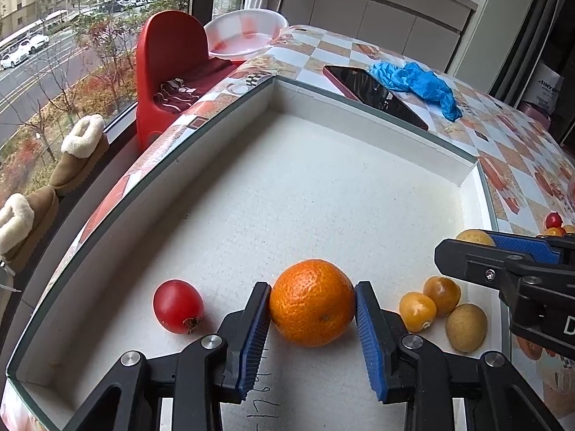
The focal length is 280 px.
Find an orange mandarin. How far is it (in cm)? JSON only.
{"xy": [311, 301], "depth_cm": 9.8}
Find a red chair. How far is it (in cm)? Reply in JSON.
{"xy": [172, 59], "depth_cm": 68.1}
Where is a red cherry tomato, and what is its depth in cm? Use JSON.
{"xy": [177, 306], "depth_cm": 9.9}
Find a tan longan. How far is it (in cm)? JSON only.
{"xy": [466, 326], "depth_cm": 12.7}
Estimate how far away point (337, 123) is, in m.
0.247
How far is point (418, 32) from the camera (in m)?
1.254
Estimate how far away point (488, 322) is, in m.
0.135
